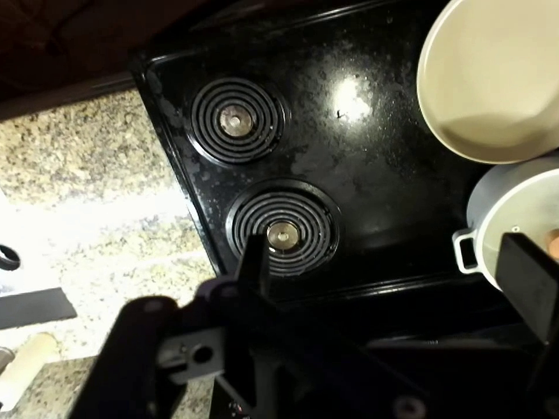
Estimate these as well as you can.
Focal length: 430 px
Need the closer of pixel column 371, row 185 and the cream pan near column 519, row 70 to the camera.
cream pan near column 519, row 70
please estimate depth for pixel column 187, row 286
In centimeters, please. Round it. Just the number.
97
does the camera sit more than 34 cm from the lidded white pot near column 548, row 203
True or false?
true
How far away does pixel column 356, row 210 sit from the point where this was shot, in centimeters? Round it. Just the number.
79
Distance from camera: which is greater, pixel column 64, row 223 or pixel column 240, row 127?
pixel column 64, row 223
